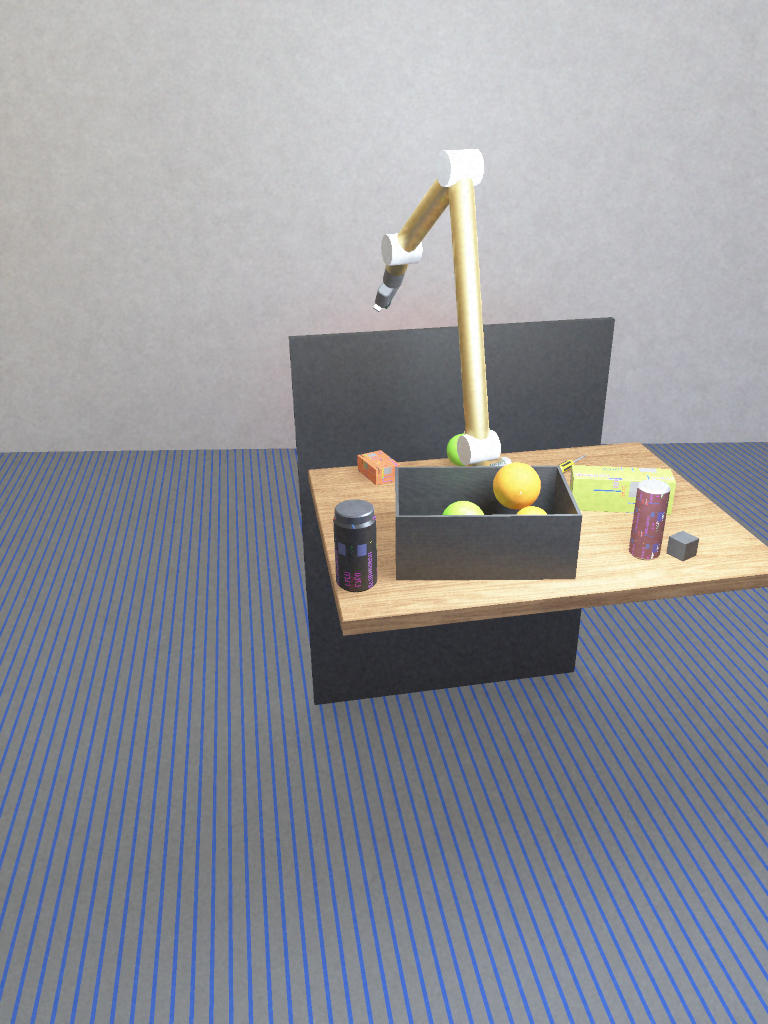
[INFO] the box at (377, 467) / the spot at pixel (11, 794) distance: 130cm
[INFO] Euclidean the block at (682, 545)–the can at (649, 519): 8cm
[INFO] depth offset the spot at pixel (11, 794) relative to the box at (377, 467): 37cm
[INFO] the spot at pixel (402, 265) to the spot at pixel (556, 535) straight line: 66cm
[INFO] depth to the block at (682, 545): 138cm
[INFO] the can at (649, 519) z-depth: 136cm
